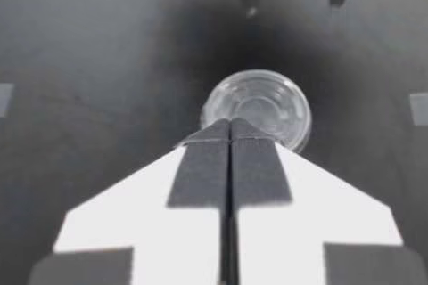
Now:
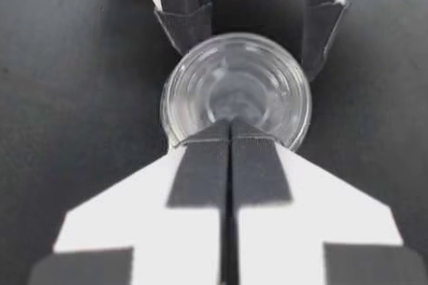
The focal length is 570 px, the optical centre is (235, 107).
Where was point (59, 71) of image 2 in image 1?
[117, 99]
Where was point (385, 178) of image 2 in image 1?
[369, 184]
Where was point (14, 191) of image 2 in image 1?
[84, 189]
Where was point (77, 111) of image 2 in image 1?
[131, 130]
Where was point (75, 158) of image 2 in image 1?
[130, 165]
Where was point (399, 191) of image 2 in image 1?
[379, 193]
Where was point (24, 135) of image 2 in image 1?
[91, 147]
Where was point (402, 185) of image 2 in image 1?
[382, 189]
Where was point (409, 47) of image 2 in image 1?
[389, 85]
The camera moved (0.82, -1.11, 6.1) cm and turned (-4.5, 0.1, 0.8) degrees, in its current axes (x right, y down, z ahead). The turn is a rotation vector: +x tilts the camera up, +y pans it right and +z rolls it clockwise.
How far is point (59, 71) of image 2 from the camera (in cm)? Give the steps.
In image 1: (117, 99)
Lens distortion: small
Without the rotation = (117, 99) rotated by (4.5, -0.1, -0.8) degrees = (115, 56)
Shift in x = 115 − 59 = 56 px
Pixels from centre = 115 − 235 = -120 px
Depth = (focal length × move right − pixels from centre × move ahead) / shift = (570 × 0.82 − (-120) × 6.1) / 56 = (467.4 − (-732)) / 56 = 1199.4 / 56 = 21.4 cm
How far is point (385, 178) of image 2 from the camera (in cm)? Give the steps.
In image 1: (369, 184)
Lens distortion: small
Without the rotation = (369, 184) rotated by (4.5, -0.1, -0.8) degrees = (368, 137)
Shift in y = 137 − 178 = -41 px
Pixels from centre = 137 − 107 = 30 px
Depth = (focal length × move down − pixels from centre × move ahead) / shift = (570 × (-1.11) − 30 × 6.1) / (-41) = (-632.7 − 183) / (-41) = -815.7 / (-41) = 19.9 cm
